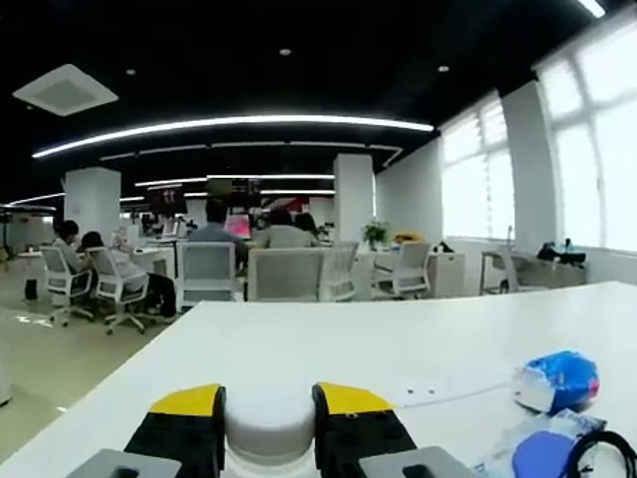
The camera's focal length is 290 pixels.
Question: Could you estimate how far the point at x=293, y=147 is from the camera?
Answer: Approx. 558.3cm.

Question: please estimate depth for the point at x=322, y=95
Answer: Approx. 379.0cm.

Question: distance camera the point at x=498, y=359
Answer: Approx. 47.4cm.

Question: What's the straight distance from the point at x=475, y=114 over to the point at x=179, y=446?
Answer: Approx. 467.9cm.

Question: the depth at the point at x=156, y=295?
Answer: Approx. 284.5cm.

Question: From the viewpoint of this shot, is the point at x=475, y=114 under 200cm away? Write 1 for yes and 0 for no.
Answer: 0

